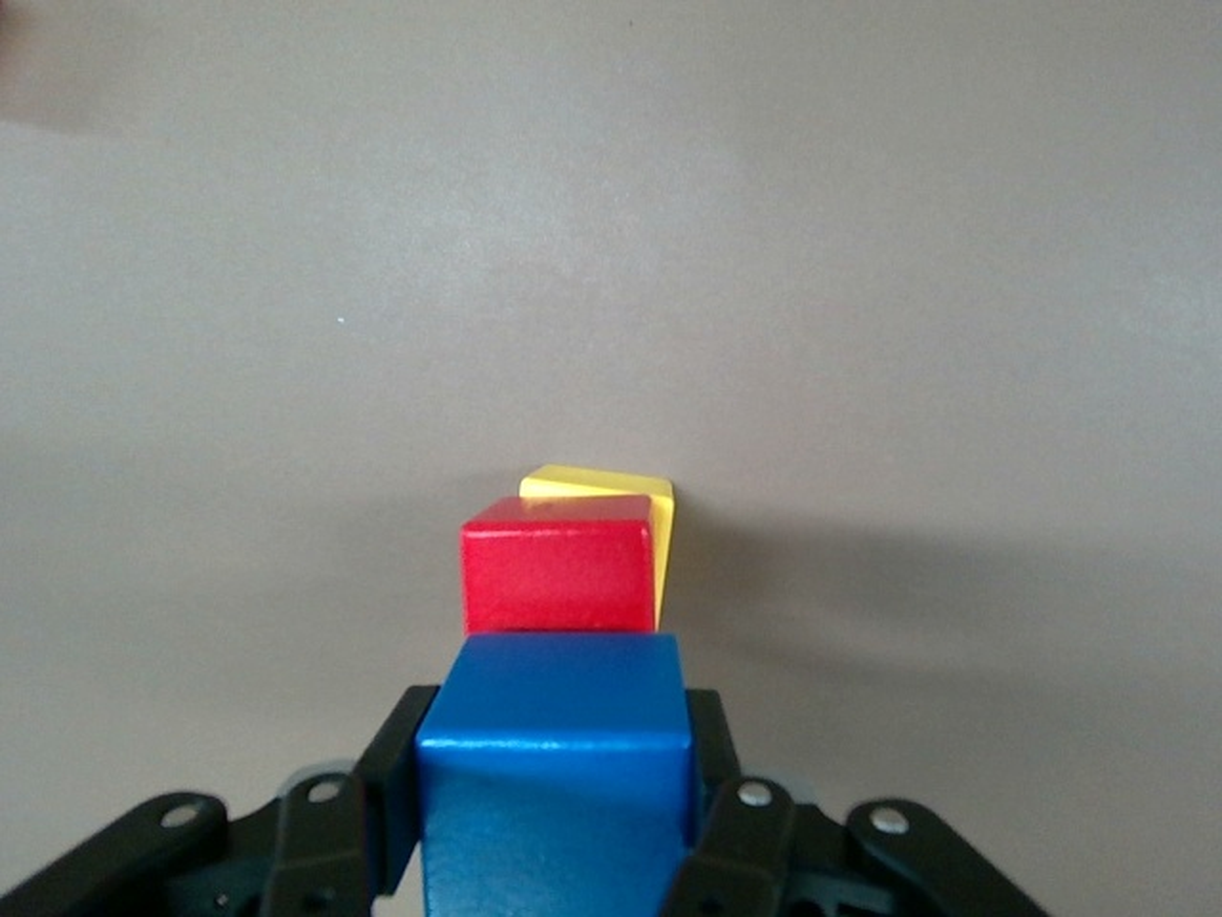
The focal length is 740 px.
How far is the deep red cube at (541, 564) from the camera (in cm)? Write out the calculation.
Actual size ≈ 4.8 cm
Edges: (463, 565), (652, 563)
Size in pixels = √((652 - 463)² + (565 - 563)²) = 189 px
Depth = focal length × actual size / size in pixels = 740 × 4.8 / 189 = 18.8 cm
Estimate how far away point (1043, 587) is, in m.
0.278
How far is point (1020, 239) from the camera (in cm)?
26.7
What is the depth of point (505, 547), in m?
0.186
